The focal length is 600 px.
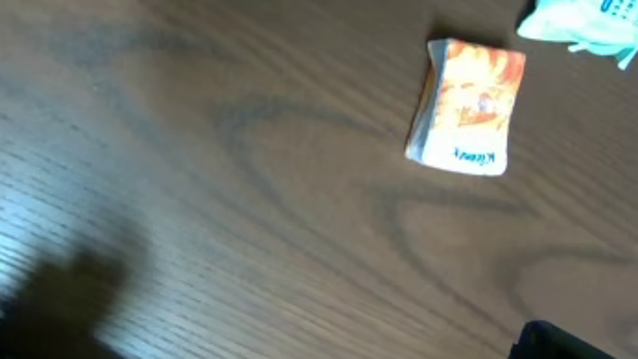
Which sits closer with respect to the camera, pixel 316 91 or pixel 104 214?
pixel 104 214

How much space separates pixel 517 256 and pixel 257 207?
0.175 m

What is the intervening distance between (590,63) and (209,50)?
247 mm

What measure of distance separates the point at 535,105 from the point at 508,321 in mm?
140

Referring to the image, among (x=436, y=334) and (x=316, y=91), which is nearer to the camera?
(x=316, y=91)

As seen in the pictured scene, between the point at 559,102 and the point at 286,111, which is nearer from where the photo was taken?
the point at 286,111

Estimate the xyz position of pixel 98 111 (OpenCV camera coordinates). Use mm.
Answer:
(-124, -38, 319)

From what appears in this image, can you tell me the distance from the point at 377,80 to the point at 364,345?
0.164 meters

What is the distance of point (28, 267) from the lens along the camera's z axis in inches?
12.49

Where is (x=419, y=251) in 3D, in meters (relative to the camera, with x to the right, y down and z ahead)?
(0.060, 0.044, 0.391)

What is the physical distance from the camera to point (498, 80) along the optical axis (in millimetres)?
355

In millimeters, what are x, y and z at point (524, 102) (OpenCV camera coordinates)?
(126, -50, 401)

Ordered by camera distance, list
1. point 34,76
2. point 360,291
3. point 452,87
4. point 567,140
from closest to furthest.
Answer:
point 34,76 → point 452,87 → point 360,291 → point 567,140

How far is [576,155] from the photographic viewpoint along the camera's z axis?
0.418m

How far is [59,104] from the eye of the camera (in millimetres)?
312

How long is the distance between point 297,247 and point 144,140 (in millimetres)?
112

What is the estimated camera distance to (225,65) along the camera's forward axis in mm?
339

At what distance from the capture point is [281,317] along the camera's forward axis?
368 millimetres

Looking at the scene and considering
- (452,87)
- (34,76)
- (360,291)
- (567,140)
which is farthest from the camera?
(567,140)

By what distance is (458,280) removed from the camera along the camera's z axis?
40.2 centimetres

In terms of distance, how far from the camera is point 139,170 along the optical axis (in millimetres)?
330

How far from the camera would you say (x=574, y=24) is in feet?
1.235

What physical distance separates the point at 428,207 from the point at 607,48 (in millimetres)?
143
